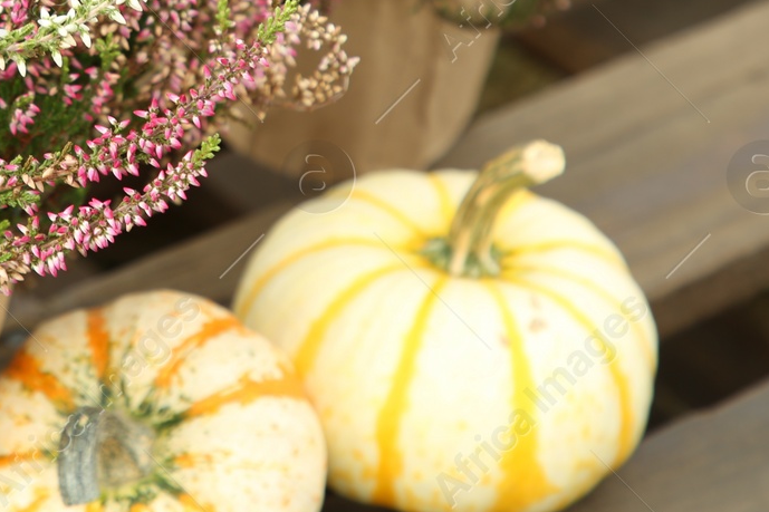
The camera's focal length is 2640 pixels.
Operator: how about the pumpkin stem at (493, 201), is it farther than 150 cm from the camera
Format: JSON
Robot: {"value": false}
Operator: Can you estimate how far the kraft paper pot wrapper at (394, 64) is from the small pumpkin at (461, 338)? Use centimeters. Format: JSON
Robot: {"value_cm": 9.0}
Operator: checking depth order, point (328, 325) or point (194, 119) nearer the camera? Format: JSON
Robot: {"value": "point (194, 119)"}
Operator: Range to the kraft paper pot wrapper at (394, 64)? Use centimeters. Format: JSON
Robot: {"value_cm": 67.7}
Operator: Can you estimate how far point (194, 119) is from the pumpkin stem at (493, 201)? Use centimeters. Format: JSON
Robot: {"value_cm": 12.3}
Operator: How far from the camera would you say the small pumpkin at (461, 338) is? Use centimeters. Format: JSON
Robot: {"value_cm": 61.1}
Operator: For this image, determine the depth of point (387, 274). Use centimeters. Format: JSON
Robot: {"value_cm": 62.4}
